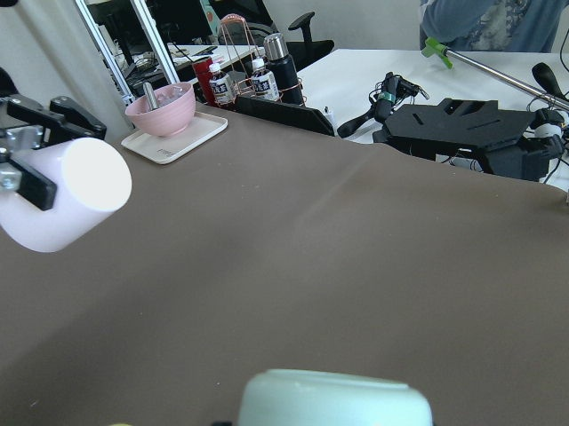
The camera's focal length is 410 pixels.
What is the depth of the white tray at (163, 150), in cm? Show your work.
Physical size ≈ 26.5 cm
Edge pixels: (136, 152), (227, 122)
Apparent size = sqrt((227 - 136)^2 + (152 - 122)^2) = 96 px
Distance from the camera = focal length * physical size / apparent size = 410 * 26.5 / 96 = 113.2 cm
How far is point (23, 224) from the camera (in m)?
0.312
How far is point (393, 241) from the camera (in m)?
0.563
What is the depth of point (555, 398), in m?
0.353
